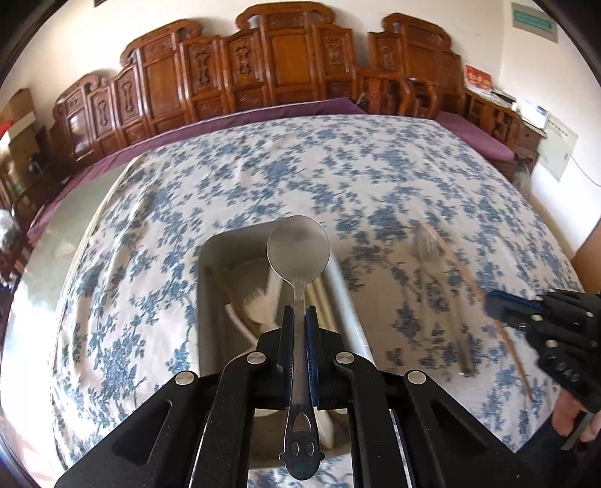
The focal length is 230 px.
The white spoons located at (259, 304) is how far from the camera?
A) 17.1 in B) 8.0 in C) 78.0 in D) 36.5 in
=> B)
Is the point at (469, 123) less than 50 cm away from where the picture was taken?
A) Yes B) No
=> B)
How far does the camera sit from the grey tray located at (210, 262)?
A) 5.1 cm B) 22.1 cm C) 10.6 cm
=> B)
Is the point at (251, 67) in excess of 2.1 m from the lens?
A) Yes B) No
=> B)
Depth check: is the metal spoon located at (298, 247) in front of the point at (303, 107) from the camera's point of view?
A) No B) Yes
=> B)
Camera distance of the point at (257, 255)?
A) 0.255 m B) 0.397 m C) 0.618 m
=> A)
